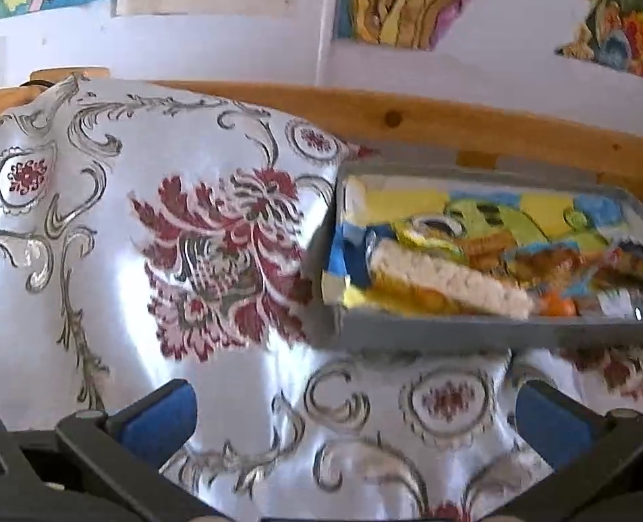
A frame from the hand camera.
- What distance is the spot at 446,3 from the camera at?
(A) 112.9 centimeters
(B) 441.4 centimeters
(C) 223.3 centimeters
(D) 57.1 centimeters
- (D) 57.1 centimeters
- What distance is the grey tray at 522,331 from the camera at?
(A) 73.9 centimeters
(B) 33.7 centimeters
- (B) 33.7 centimeters
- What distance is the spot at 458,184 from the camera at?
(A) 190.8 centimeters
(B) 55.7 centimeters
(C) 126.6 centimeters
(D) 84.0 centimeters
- (B) 55.7 centimeters
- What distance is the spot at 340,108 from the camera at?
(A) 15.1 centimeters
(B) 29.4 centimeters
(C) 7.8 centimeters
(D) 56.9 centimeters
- (D) 56.9 centimeters
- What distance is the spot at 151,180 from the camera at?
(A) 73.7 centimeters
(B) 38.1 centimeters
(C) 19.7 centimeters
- (B) 38.1 centimeters
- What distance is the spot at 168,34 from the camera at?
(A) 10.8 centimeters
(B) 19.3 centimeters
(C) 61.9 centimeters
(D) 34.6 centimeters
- (C) 61.9 centimeters
